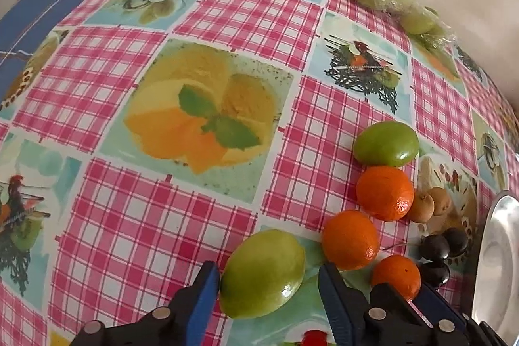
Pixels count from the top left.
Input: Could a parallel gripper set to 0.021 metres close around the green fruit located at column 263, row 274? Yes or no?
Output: no
